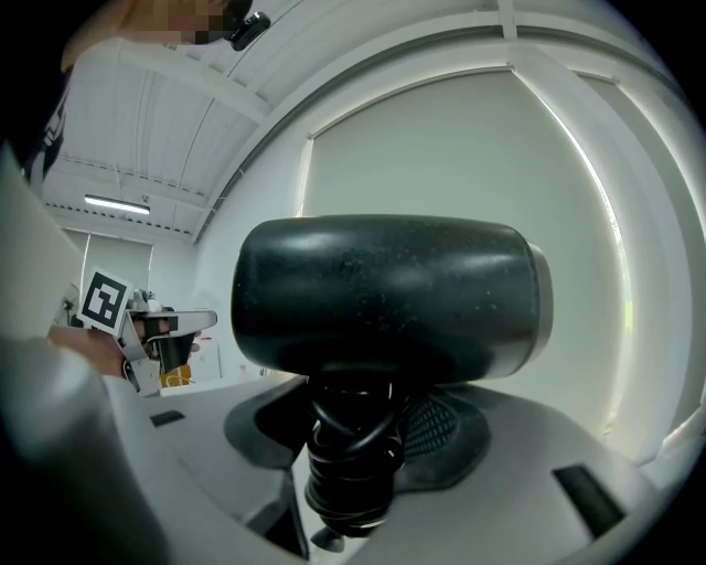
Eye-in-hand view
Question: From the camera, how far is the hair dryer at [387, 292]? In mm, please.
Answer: 60 mm

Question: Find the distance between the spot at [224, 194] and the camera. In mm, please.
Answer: 1791 mm

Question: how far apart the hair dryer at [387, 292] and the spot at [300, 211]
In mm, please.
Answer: 1137 mm

